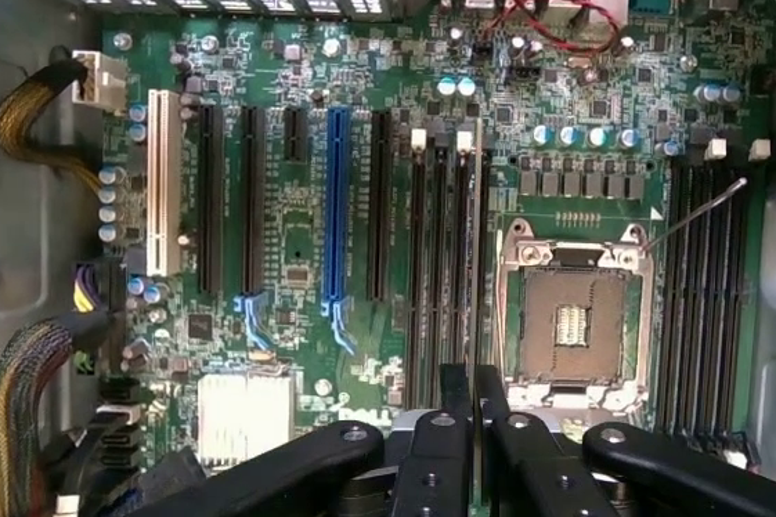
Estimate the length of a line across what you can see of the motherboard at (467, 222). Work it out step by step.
True size ~ 32.1 cm
Opposite edges: (106, 246), (761, 204)
Apparent size = sqrt((761 - 106)**2 + (246 - 204)**2) = 656 px
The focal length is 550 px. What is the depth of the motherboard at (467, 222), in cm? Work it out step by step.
Distance from the camera = focal length * true size / apparent size = 550 * 32.1 / 656 = 26.9 cm
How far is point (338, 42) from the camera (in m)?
0.26
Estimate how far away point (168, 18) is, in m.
0.26
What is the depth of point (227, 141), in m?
0.26
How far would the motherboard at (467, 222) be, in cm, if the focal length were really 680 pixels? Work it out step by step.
Distance from the camera = focal length * true size / apparent size = 680 * 32.1 / 656 = 33.3 cm
